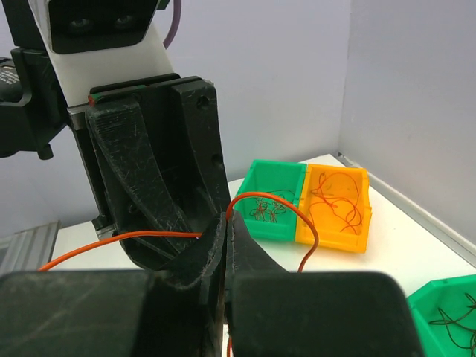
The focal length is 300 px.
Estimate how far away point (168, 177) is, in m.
0.163
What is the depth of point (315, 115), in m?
0.756
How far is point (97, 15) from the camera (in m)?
0.118
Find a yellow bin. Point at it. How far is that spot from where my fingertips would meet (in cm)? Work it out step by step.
Where the fingertips would meet: at (229, 218), depth ~ 14.9 cm
Yellow bin: at (335, 202), depth ~ 63.2 cm
Forward = object depth - fingertip depth = 63.2 - 14.9 = 48.3 cm
Right of the fingertips ~ 21.1 cm
Down from the fingertips ~ 2.8 cm
Total distance = sqrt(forward**2 + right**2 + down**2) = sqrt(48.3**2 + 21.1**2 + 2.8**2) = 52.8 cm
